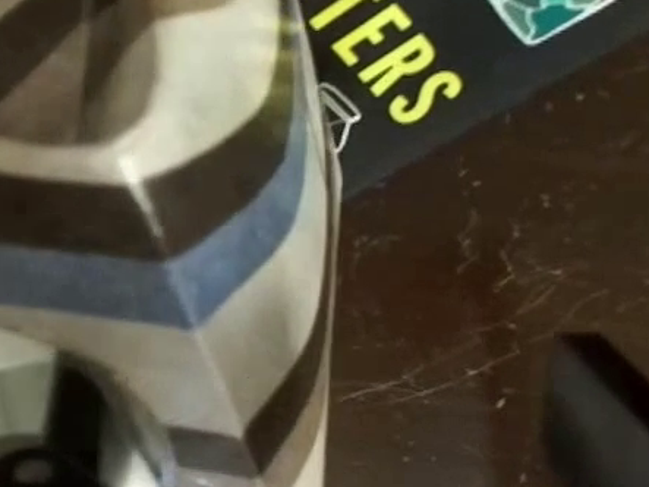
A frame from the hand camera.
Prompt: The spot at (599, 242) from the spot at (478, 470), distance? Answer in inches.
Response: The distance is about 4.2 inches.

Prompt: How far is the spot at (24, 235) from me, looking through this camera? Answer in inches.
Response: I'd say 5.1 inches.

Prompt: camera to the spot at (478, 470) distance pls
Answer in inches.
Response: It's 15.3 inches away.

